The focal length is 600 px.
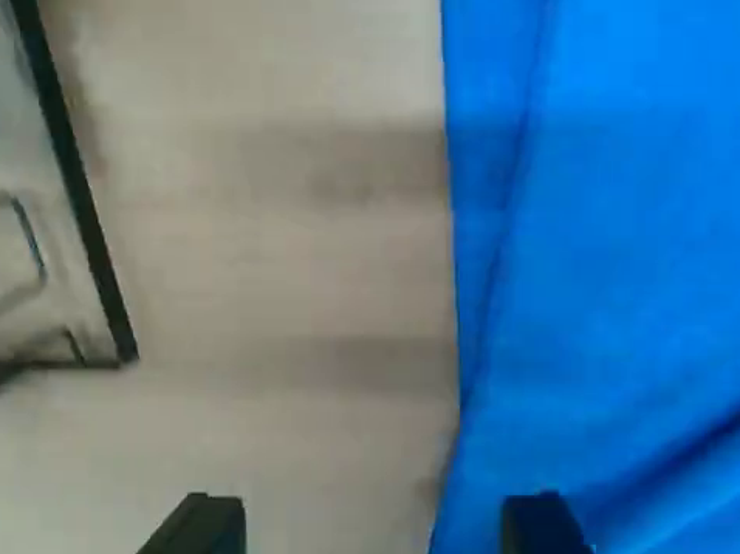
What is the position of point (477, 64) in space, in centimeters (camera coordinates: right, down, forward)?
(4.1, -8.0, 22.9)

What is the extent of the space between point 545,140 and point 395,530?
22.0 centimetres

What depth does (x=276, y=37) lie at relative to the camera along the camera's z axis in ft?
0.812

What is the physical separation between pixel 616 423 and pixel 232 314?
18.9cm

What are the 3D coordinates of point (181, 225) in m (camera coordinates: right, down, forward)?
(-0.087, -0.024, 0.286)

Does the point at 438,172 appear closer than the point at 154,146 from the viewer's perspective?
Yes

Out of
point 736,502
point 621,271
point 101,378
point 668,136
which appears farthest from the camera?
point 101,378

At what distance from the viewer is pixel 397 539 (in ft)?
1.061

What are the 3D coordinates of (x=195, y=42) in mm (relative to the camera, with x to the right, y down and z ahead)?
(-70, -95, 256)

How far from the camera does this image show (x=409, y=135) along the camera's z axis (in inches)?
9.77

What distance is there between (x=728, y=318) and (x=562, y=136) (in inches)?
4.05

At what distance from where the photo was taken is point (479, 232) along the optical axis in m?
0.250

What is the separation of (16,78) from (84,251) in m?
0.079

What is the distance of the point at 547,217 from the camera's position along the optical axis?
0.791 ft

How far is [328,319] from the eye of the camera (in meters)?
0.286

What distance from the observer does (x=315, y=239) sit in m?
0.273

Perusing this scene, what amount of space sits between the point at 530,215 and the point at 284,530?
0.227m

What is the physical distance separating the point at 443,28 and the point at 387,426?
0.184 m

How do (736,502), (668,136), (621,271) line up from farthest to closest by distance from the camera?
(736,502), (621,271), (668,136)

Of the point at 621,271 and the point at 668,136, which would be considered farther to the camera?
the point at 621,271

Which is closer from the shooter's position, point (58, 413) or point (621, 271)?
point (621, 271)

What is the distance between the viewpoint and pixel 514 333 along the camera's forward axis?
26.2cm

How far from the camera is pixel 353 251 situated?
0.890ft
